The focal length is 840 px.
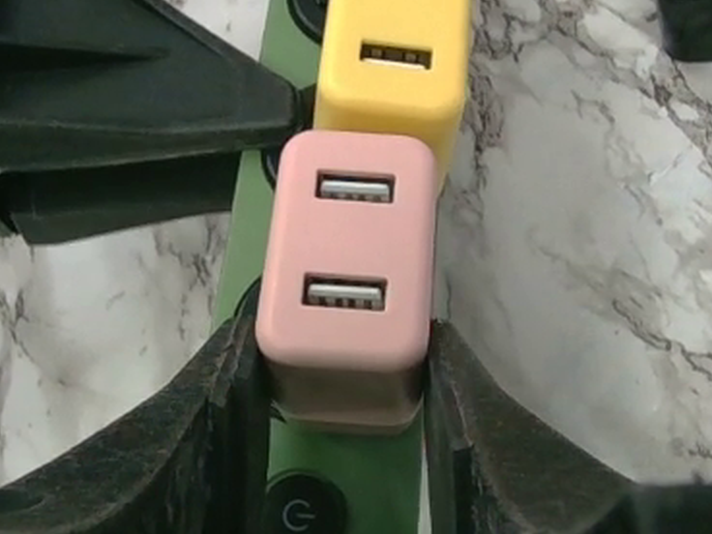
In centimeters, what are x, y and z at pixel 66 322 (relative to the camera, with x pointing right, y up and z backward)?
(-11.6, -2.2, -34.0)

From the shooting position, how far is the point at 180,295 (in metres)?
0.32

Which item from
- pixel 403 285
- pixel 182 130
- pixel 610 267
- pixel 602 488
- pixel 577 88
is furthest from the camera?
pixel 577 88

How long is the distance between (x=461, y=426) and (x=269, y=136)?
0.352 feet

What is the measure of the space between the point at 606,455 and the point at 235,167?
12.4 centimetres

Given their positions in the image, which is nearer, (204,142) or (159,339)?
(204,142)

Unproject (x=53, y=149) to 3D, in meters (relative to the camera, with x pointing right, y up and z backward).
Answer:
(-0.066, 0.026, -0.185)

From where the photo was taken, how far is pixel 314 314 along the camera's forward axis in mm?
125

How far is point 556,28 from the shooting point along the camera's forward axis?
0.29 m

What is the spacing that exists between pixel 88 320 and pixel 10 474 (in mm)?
64

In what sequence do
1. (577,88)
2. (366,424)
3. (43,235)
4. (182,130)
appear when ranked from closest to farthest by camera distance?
(366,424) → (182,130) → (43,235) → (577,88)

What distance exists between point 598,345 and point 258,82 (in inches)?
4.81

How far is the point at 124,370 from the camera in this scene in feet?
1.03

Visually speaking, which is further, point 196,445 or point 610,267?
point 610,267

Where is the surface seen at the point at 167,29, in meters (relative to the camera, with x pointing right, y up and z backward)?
(-0.044, 0.055, -0.195)

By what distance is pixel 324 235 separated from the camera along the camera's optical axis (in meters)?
0.13

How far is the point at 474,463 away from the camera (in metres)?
0.08

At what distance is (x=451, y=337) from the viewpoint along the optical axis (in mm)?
130

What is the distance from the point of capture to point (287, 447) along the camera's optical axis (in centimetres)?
15.2

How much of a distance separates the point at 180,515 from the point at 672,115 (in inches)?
8.89

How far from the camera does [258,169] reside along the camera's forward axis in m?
0.19

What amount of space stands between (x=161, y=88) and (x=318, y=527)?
0.334 ft

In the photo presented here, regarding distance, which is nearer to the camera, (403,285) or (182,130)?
(403,285)
